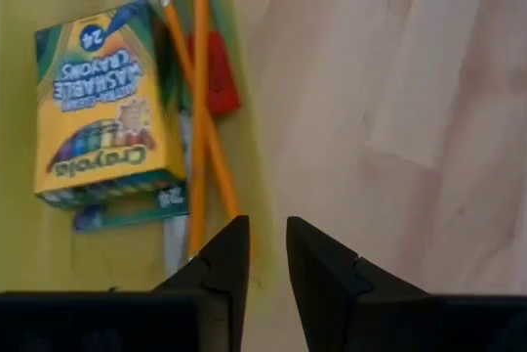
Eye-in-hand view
gap between jaw tips and the yellow-green crayon box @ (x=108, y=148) in cm? Reply in plain English.
That's about 9.6cm.
